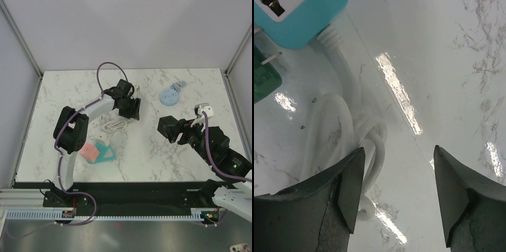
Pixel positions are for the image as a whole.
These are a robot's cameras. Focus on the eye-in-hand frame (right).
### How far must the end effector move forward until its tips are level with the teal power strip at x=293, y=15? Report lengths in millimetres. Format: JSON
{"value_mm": 28}

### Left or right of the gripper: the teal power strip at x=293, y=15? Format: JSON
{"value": "left"}

